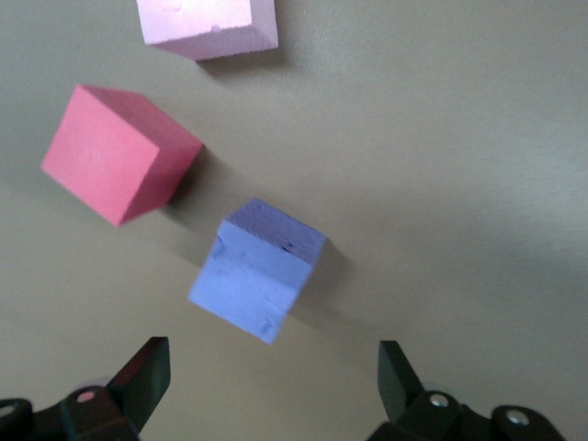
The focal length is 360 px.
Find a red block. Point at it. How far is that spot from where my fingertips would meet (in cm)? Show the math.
Where the fingertips would meet: at (274, 359), depth ~ 16.4 cm
Red block: at (115, 152), depth ~ 20.5 cm
Forward = object depth - fingertip depth = 20.5 - 16.4 = 4.1 cm
Right of the fingertips ~ -9.5 cm
Down from the fingertips ~ -10.4 cm
Straight-line distance = sqrt(forward**2 + right**2 + down**2) = sqrt(4.1**2 + (-9.5)**2 + (-10.4)**2) = 14.7 cm
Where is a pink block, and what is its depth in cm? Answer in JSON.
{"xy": [207, 22], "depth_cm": 17.7}
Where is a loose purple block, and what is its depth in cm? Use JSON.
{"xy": [258, 270], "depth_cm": 20.9}
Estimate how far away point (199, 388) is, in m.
0.315
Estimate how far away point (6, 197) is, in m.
0.297
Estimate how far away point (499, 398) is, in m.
0.268
